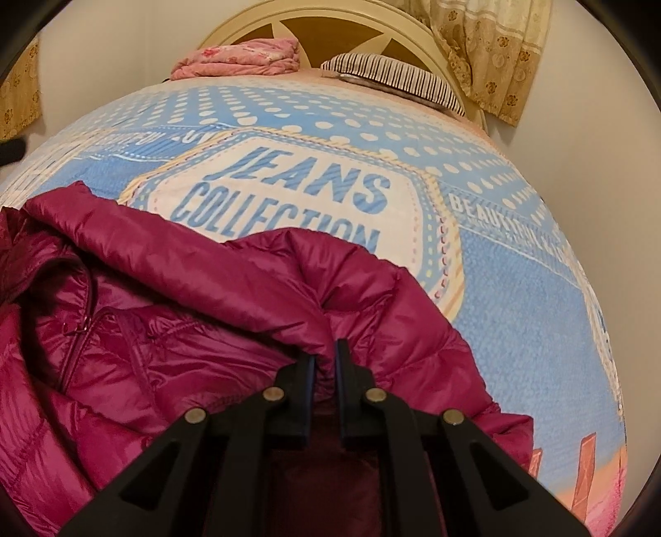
Let me know the depth of pixel 225,417. Answer in centimetres.
6.6
Taking pixel 166,293 as the closer one, how much farther is pixel 288,251 in centimetres?
3.5
distance from camera to pixel 479,210 in centimetres?
26.9
What's the distance to pixel 146,438 from the camera position in centimetres?
7.0
camera to pixel 324,483 distance pls
Answer in centimetres.
7.5
What is the true 3D distance from pixel 146,438 to pixel 479,210 in centimetres?
37.0
